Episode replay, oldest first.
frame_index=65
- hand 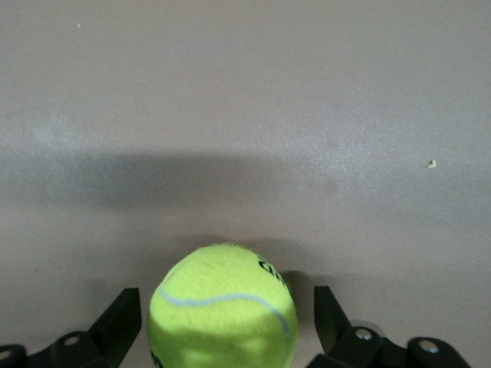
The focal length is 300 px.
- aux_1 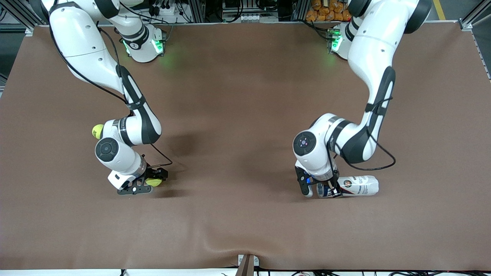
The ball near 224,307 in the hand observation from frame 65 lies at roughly 11 cm from the camera.
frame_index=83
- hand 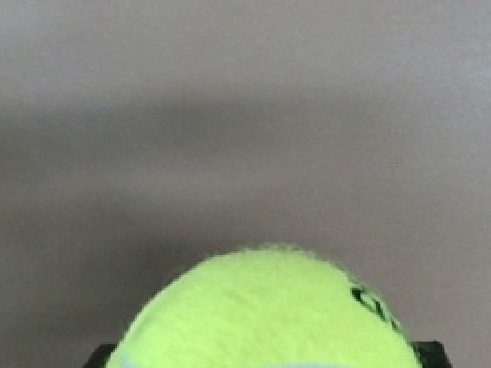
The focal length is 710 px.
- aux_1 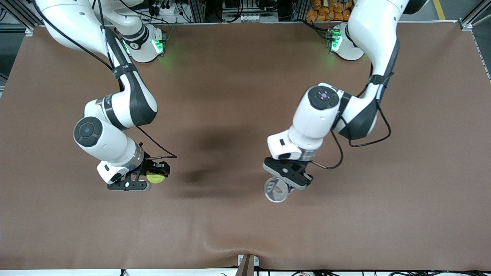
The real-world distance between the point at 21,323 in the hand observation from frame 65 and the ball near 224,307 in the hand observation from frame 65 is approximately 13 cm.
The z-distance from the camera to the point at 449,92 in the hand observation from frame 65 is 15 cm.
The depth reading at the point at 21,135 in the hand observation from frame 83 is 36 cm.
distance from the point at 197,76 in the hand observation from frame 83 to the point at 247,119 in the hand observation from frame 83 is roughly 3 cm
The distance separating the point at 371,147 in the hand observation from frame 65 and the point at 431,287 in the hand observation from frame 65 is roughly 8 cm.
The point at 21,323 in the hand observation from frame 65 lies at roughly 17 cm from the camera.
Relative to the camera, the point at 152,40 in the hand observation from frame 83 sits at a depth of 34 cm.
